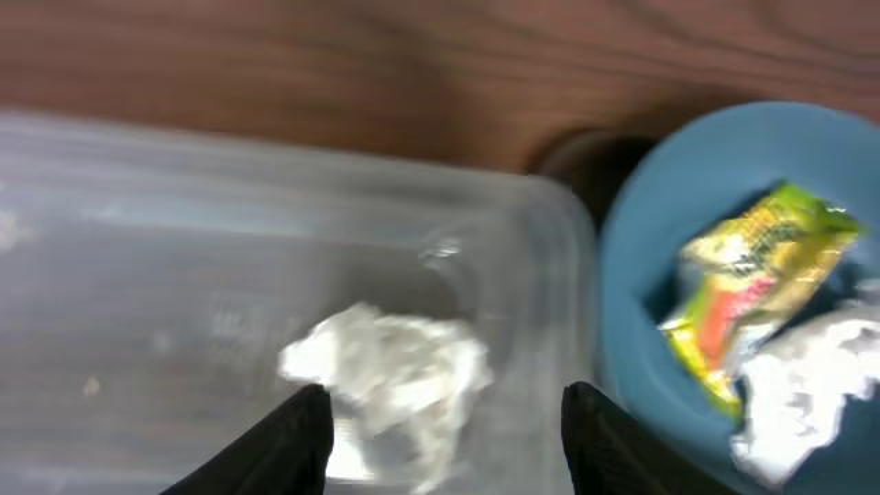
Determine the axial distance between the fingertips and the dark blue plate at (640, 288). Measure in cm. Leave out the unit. 13.3
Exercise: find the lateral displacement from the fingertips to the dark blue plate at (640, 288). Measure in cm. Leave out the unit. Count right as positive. +10.5
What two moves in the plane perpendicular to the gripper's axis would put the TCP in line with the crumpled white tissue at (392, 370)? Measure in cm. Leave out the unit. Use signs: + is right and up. -1.9, -4.8
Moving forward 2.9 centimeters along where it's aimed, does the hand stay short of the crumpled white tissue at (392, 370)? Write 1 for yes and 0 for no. 1
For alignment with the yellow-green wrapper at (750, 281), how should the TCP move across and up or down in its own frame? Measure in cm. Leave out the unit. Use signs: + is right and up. +15.8, -4.3
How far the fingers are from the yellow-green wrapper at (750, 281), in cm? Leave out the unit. 20.8
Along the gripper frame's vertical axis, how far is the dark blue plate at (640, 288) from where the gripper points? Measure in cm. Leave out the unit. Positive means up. -5.0
